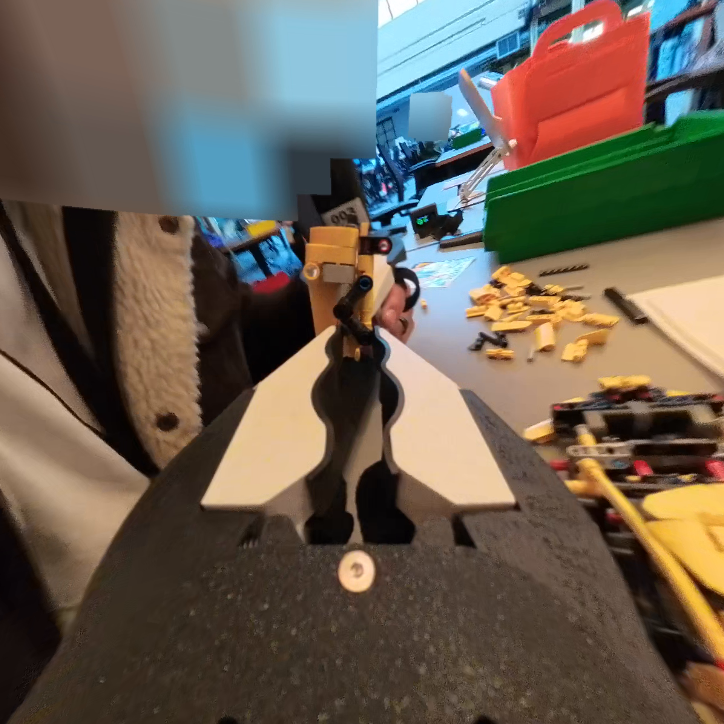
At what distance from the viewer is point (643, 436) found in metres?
0.184

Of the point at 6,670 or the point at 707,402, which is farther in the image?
the point at 707,402

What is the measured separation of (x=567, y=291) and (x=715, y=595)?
0.343 m

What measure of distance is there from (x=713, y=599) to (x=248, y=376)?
354 mm

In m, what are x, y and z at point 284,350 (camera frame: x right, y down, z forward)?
(-0.105, -0.015, 0.413)

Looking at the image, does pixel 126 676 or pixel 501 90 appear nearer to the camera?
pixel 126 676

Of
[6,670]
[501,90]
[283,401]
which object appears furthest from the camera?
[501,90]

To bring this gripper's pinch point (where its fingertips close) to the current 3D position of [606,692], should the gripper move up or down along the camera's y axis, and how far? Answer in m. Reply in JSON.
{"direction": "down", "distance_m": 0.057}

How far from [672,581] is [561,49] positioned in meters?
1.114

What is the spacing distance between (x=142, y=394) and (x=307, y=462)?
190 millimetres

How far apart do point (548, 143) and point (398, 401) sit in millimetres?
1040

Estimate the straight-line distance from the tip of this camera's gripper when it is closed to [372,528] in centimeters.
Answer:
13.6

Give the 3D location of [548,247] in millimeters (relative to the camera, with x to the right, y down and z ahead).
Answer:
(280, -171, 456)

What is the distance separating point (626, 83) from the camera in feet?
2.368

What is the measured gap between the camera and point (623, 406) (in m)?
0.188

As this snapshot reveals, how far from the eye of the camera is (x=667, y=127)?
0.476 metres

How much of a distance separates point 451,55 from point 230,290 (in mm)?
6824

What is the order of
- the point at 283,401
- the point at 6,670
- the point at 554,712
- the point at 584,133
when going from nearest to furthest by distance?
the point at 554,712 → the point at 283,401 → the point at 6,670 → the point at 584,133

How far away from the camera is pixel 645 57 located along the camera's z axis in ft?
2.286

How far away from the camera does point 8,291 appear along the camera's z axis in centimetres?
17.1

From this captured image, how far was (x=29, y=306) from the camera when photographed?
0.178 meters

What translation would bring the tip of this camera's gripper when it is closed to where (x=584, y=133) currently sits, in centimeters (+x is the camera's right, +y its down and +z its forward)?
(56.9, -56.8, 62.4)

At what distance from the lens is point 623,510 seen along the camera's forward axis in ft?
0.378

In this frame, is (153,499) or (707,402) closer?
(153,499)

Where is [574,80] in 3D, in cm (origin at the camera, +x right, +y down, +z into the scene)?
(51.0, -67.7, 73.0)

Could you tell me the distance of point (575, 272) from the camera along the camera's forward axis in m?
0.391

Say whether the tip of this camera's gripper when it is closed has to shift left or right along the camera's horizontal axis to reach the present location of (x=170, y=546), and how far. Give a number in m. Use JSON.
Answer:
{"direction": "left", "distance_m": 0.035}
